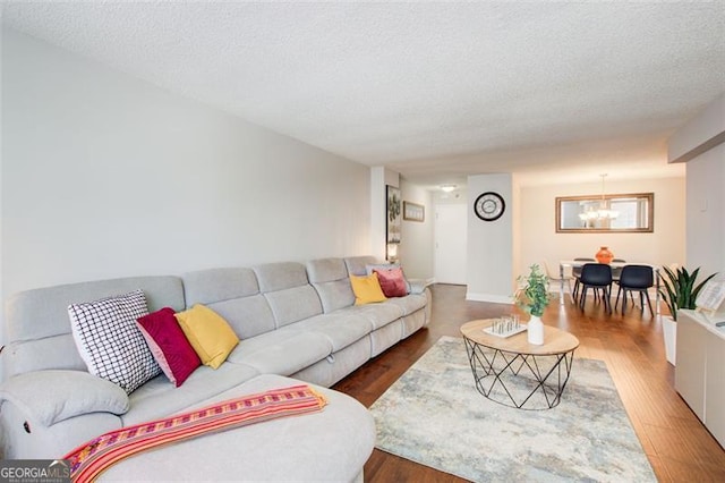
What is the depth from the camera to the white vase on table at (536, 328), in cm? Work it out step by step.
Edge pixels: (535, 315), (535, 345)
True span across the view: about 21.6 cm
Span in the image = 345 - 315 = 30 px
Focal length: about 340 px
Distance from the camera = focal length * true span / span in the image = 340 * 21.6 / 30 = 244.8 cm
